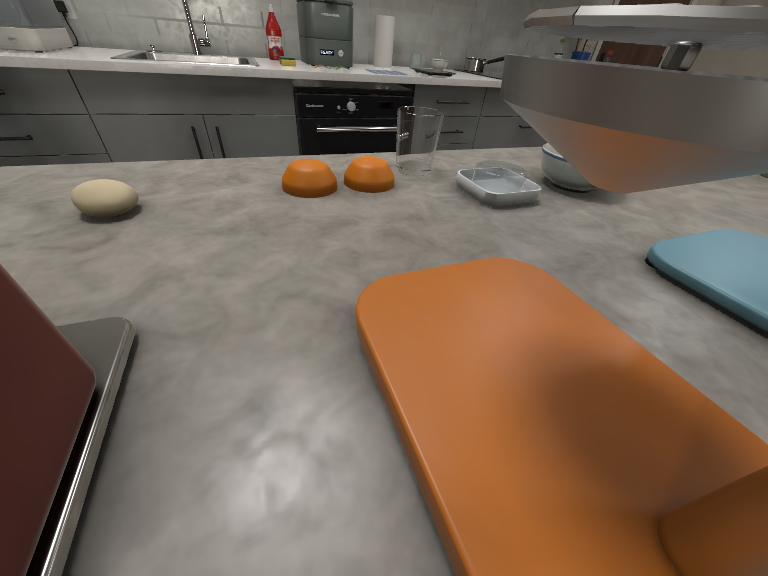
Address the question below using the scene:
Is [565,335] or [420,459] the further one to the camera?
[565,335]

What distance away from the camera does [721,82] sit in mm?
60

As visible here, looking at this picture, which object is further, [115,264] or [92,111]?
[92,111]

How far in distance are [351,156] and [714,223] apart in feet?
1.776

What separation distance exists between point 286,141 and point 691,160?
166.8 cm

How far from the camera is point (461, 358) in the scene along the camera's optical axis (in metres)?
0.178

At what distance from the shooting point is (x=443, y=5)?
1860 millimetres

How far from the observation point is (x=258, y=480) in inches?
5.58

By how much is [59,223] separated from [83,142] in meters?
1.394

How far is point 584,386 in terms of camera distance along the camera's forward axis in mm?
169

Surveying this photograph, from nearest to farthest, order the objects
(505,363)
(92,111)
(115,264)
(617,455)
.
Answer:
(617,455)
(505,363)
(115,264)
(92,111)

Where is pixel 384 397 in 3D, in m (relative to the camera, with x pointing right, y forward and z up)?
(0.000, 0.168, -0.061)

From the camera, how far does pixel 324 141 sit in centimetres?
154.2

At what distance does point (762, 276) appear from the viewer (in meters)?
0.286

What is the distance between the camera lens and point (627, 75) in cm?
6.8

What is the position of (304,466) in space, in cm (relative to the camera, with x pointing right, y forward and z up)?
(-3.9, 14.8, -8.7)

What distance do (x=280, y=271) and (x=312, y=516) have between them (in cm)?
18.5

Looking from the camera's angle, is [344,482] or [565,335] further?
[565,335]

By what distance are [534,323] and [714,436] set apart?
0.097 meters

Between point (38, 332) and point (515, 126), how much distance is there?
2268mm

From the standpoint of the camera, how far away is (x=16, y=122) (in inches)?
44.45

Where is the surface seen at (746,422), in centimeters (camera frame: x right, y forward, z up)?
(21.9, 18.4, -8.1)

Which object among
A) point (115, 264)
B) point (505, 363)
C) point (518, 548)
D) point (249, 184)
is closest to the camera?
point (518, 548)
